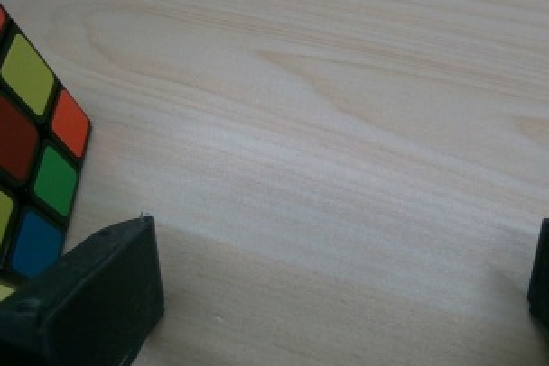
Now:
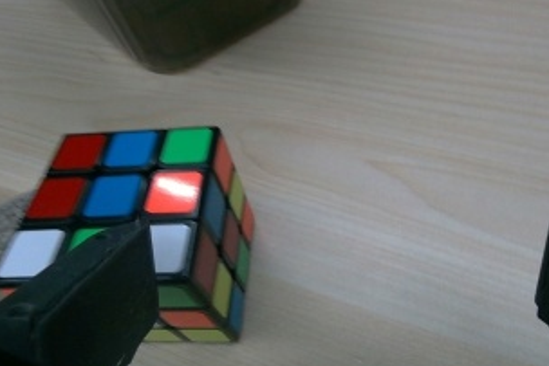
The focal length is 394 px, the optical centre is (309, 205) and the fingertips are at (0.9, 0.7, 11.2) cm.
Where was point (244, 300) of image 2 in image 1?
[64, 239]
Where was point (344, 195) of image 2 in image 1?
[222, 96]
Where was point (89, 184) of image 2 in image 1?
out of view
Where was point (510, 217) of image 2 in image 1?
[443, 122]
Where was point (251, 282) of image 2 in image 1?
[77, 214]
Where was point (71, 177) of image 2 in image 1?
out of view
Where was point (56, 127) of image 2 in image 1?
out of view
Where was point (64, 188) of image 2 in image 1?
out of view
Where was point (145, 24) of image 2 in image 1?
out of view
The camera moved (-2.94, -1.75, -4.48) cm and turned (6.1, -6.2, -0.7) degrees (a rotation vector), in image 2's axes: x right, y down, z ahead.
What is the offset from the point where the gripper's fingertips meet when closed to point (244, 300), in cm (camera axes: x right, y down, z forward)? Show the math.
Match in image 1: (64, 239)
Lens distortion: small
Corrected for the turn = (64, 239) rotated by (-6.1, 6.2, 0.7) degrees = (116, 276)
Shift in x = 116 - 244 = -128 px
Pixels from centre = 116 - 309 = -193 px
Depth = (focal length * move right - pixels from centre * move ahead) / shift = (394 * (-2.94) - (-193) * (-4.48)) / (-128) = (-1158.36 - 864.64) / (-128) = -2023 / (-128) = 15.8 cm
Right of the camera = (x - centre x) * depth / focal length = (244 - 309) * 15.8 / 394 = -2.6 cm
Down from the camera = (y - centre y) * depth / focal length = (300 - 205) * 15.8 / 394 = 3.8 cm
From the fingertips = (right, down, depth) - fingertips = (-2.6, 3.8, 15.8) - (0.9, 0.7, 11.2) = (-3.5, 3.1, 4.6) cm
Between the fingers? no
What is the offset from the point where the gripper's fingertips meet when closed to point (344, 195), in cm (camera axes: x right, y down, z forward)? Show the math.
Match in image 1: (222, 96)
Lens distortion: small
Corrected for the turn = (222, 96) rotated by (-6.1, 6.2, 0.7) degrees = (268, 141)
Shift in x = 268 - 344 = -76 px
Pixels from centre = 268 - 309 = -41 px
Depth = (focal length * move right - pixels from centre * move ahead) / shift = (394 * (-2.94) - (-41) * (-4.48)) / (-76) = (-1158.36 - 183.68) / (-76) = -1342.04 / (-76) = 17.7 cm
Right of the camera = (x - centre x) * depth / focal length = (344 - 309) * 17.7 / 394 = 1.6 cm
Down from the camera = (y - centre y) * depth / focal length = (195 - 205) * 17.7 / 394 = -0.4 cm
From the fingertips = (right, down, depth) - fingertips = (1.6, -0.4, 17.7) - (0.9, 0.7, 11.2) = (0.7, -1.1, 6.5) cm
Between the fingers? no
